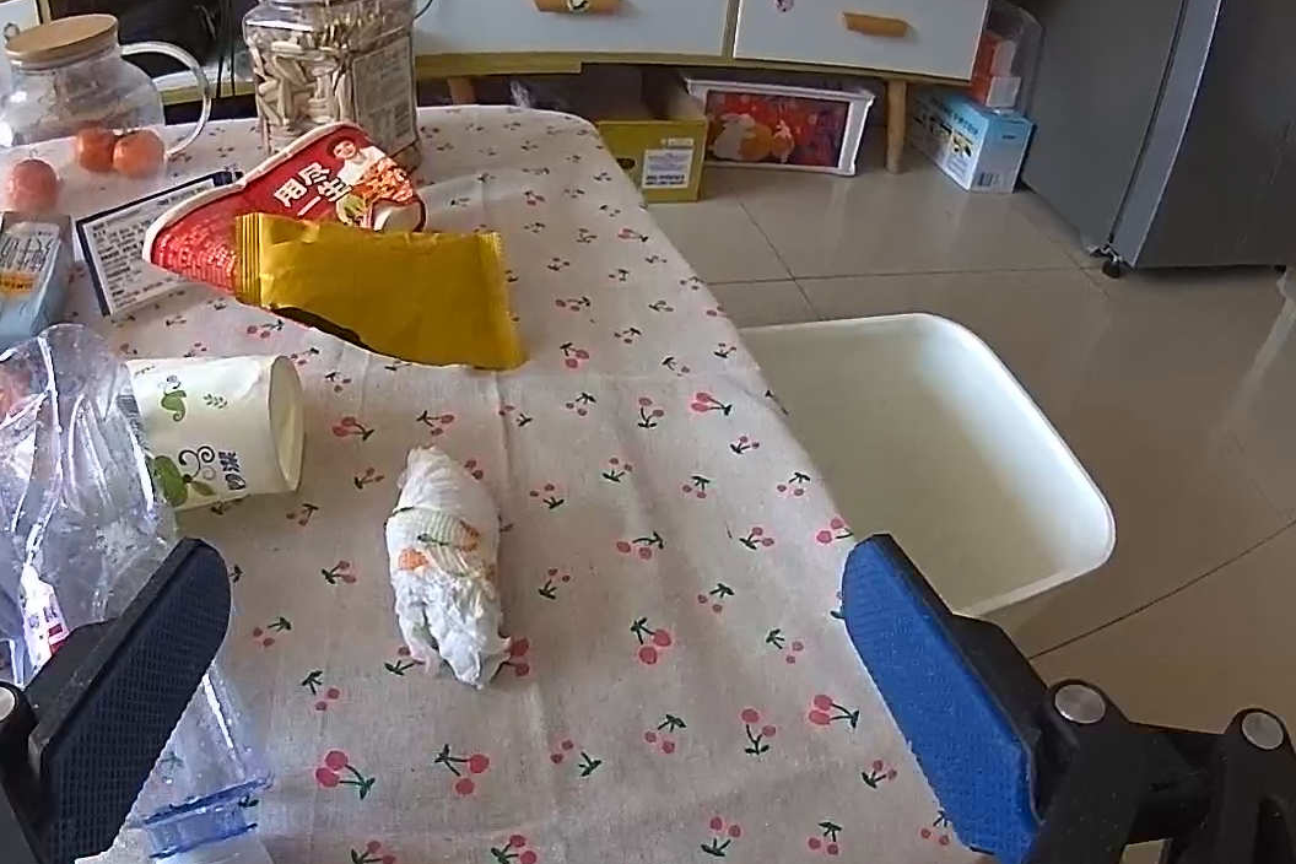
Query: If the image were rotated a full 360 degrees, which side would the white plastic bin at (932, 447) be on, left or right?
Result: right
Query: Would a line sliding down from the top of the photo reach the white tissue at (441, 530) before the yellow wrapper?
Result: no
